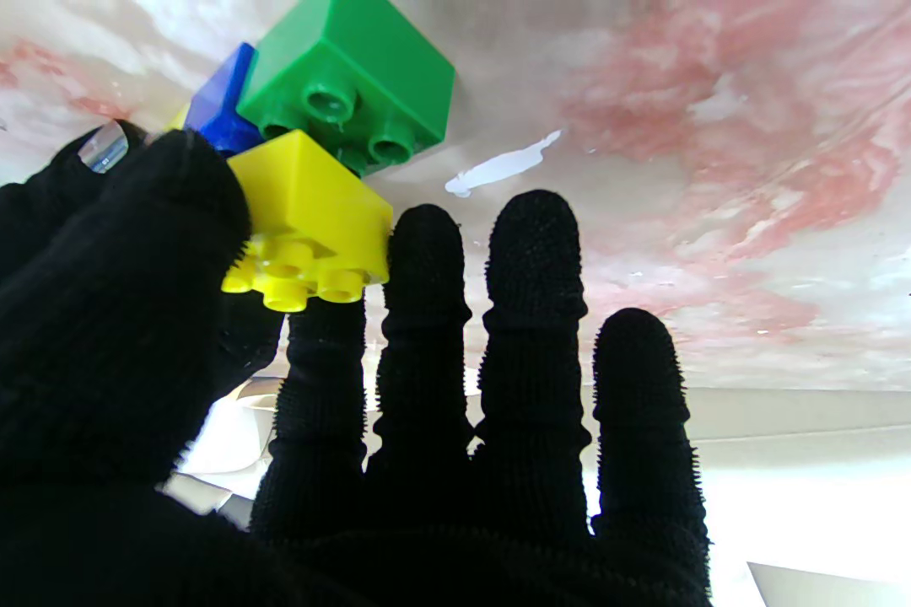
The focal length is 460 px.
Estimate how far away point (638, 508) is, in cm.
10.9
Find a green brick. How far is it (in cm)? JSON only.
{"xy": [349, 81], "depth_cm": 8.5}
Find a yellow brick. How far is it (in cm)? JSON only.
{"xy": [320, 216], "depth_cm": 9.6}
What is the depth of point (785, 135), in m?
0.112
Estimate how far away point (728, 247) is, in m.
0.169
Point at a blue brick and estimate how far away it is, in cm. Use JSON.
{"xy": [234, 136], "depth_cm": 10.3}
